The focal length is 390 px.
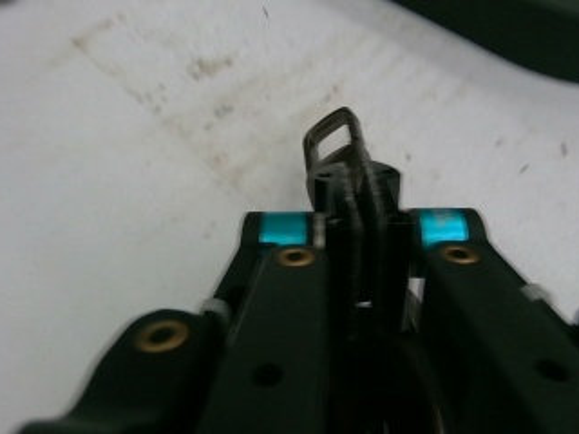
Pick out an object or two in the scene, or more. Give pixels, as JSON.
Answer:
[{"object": "small dark clip", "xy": [337, 150]}]

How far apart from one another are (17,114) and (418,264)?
7.53 inches

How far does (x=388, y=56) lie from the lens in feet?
0.592

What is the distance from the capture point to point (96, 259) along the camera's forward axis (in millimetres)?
145

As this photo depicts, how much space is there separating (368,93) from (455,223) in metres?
0.101

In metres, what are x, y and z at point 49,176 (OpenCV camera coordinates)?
(-0.097, -0.017, 0.167)

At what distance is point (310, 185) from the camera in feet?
0.407

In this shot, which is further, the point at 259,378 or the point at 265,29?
the point at 265,29

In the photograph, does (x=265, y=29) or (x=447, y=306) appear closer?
(x=447, y=306)

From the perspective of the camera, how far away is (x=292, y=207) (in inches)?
5.76

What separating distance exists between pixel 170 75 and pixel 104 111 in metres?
0.034

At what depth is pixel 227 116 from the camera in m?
0.172

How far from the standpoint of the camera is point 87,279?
0.142 meters

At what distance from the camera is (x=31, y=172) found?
169mm

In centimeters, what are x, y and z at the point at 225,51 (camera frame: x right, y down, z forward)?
(-3.1, -8.1, 19.4)

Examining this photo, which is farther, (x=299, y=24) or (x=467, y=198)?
(x=299, y=24)

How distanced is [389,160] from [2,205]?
15.3cm

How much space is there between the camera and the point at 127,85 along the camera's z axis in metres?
0.189
